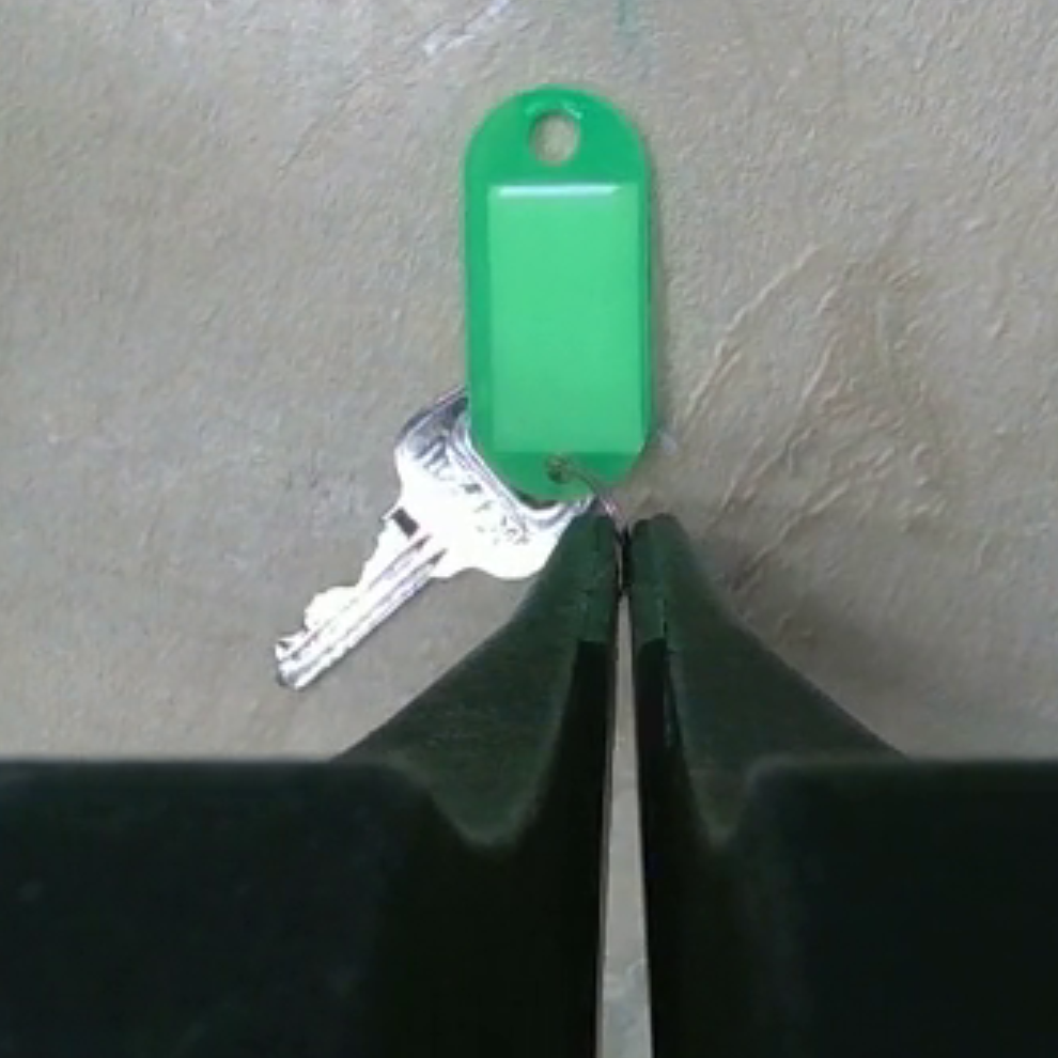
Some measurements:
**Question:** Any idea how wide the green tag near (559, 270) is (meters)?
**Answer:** approx. 0.022 meters

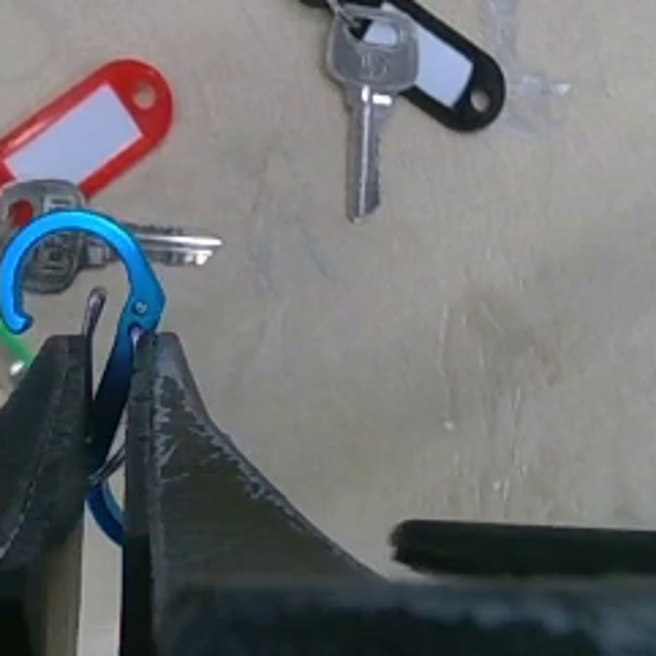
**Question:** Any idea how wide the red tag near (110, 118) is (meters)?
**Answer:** approx. 0.022 meters

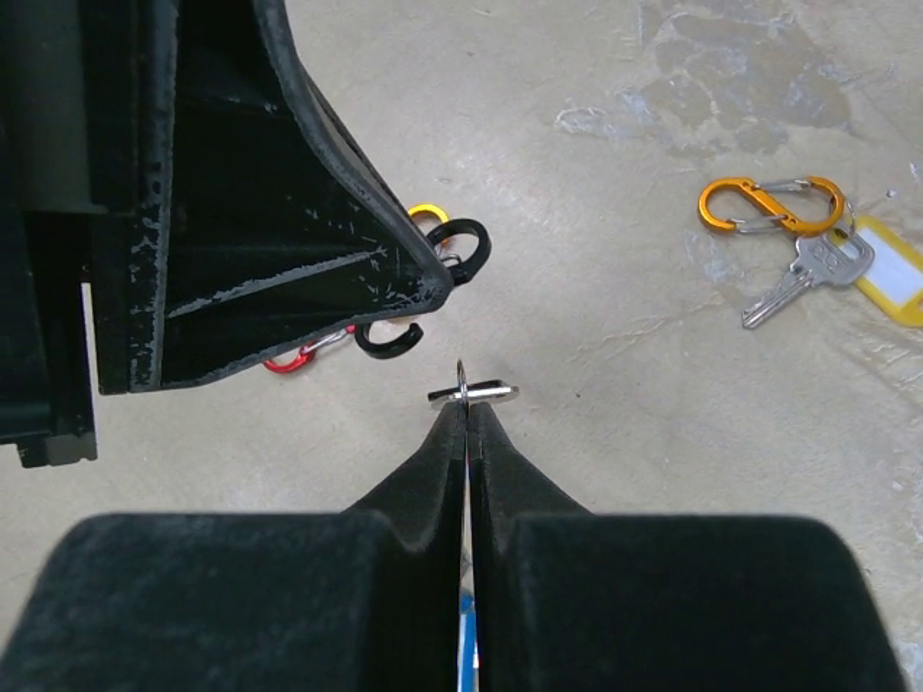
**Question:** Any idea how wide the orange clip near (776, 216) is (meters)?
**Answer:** approx. 0.019 meters

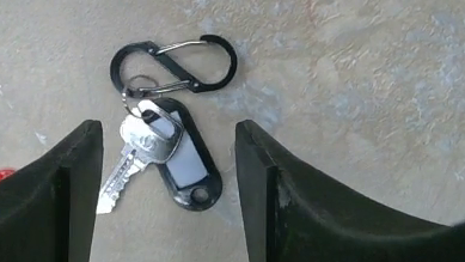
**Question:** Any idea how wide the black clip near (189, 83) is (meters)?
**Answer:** approx. 0.019 meters

